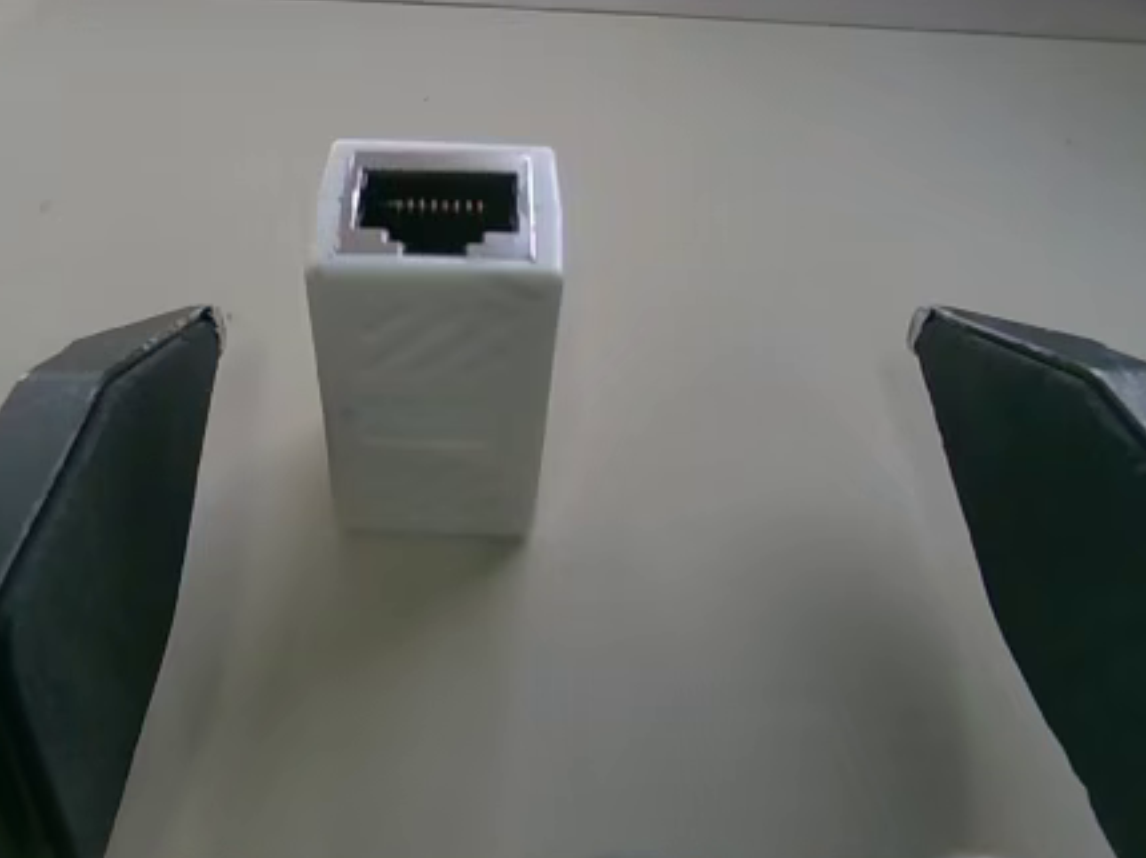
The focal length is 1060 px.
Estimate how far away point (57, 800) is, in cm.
6.3
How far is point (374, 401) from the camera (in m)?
0.095
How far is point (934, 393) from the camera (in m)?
0.096
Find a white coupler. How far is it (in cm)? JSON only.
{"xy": [435, 326], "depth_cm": 8.9}
